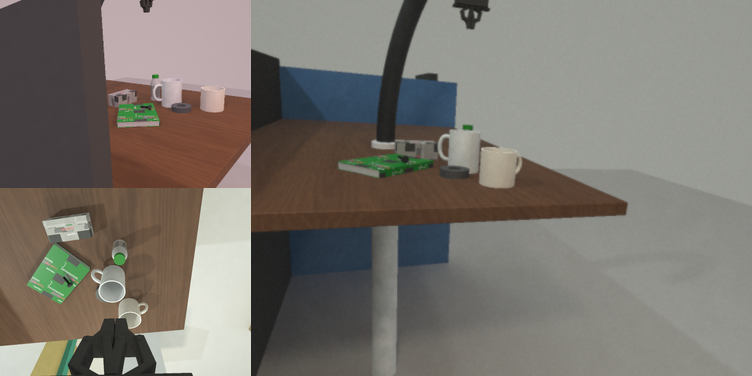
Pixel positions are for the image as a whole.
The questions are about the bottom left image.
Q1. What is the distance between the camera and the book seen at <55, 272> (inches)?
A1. Around 20.1 in.

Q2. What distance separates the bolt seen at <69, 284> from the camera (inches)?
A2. 20.5 in or so.

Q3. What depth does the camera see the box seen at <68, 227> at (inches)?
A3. 16.1 in.

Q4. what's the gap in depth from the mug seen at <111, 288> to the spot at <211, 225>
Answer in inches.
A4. I'd say 31.2 in.

